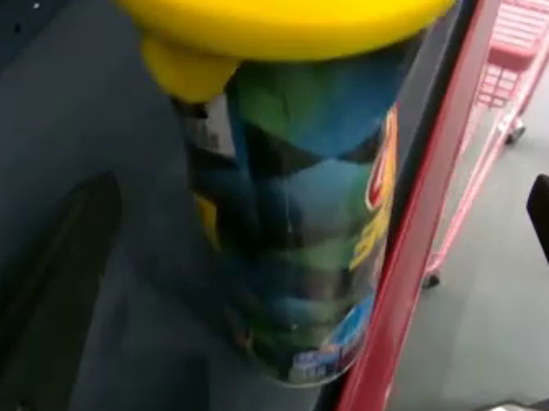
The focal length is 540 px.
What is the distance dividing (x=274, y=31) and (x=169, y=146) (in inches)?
10.43

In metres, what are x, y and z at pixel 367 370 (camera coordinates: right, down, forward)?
(0.047, 0.083, 0.265)

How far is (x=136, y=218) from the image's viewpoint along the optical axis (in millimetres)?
317

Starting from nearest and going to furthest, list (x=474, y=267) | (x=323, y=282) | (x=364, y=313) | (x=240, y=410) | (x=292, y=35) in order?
(x=292, y=35) → (x=323, y=282) → (x=364, y=313) → (x=240, y=410) → (x=474, y=267)

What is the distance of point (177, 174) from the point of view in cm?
33.4

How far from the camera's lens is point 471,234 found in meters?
1.410

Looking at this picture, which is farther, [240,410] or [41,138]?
[41,138]

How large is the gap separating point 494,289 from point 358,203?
1.310 metres

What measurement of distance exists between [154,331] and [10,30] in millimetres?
270

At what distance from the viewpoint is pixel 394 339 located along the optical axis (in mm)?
283

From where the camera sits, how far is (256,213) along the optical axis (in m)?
0.141

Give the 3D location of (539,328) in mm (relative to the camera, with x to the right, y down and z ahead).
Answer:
(640, 295, 1263)

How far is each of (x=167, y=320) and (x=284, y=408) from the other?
0.248 feet

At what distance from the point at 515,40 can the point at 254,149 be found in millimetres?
726

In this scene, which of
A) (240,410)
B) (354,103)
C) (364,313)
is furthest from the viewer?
(240,410)

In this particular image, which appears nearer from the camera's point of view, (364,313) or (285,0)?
(285,0)

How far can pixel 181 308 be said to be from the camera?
11.08 inches

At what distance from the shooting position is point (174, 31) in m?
0.096

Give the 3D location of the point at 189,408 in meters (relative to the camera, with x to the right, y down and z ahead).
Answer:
(-0.039, 0.095, 0.252)

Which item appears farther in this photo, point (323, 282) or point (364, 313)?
point (364, 313)

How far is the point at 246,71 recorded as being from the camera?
4.03 inches

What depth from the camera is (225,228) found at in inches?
6.13

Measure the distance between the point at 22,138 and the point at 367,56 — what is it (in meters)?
0.320
